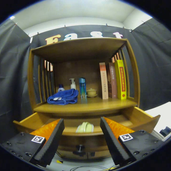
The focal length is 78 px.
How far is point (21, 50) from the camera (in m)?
0.851
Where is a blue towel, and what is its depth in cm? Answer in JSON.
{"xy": [63, 97], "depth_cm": 48.2}
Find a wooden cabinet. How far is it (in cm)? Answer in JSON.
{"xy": [83, 47], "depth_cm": 43.5}
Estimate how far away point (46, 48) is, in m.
0.379
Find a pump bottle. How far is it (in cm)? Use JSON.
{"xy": [72, 83], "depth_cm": 68.8}
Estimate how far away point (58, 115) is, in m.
0.528
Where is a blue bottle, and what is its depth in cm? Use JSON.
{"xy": [82, 87], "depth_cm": 65.7}
